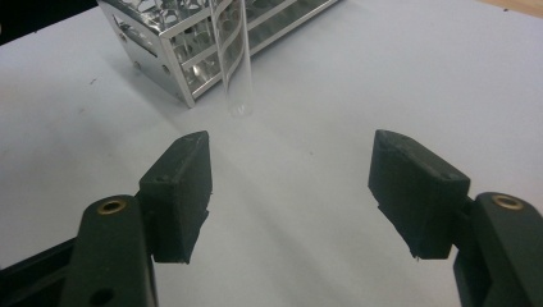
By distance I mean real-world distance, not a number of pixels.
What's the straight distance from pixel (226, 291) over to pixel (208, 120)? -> 13.6 centimeters
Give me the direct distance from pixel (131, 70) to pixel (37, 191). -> 14.2 centimeters
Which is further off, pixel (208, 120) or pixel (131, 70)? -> pixel (131, 70)
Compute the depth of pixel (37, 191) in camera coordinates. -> 21.0 centimeters
